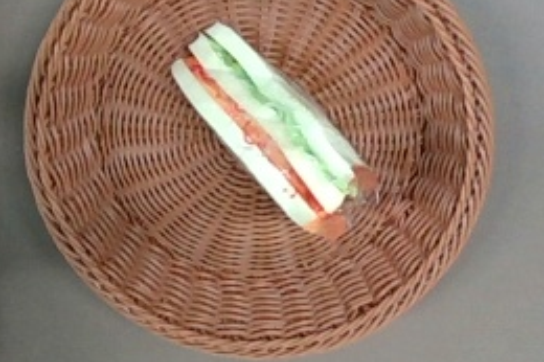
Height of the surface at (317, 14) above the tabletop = 1.6 cm.
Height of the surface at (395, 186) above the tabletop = 1.6 cm.
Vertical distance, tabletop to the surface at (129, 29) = 1.7 cm.
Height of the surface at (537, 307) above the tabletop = 0.0 cm.
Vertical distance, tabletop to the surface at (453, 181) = 4.6 cm.
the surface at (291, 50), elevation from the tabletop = 1.8 cm.
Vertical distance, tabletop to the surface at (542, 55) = 0.0 cm.
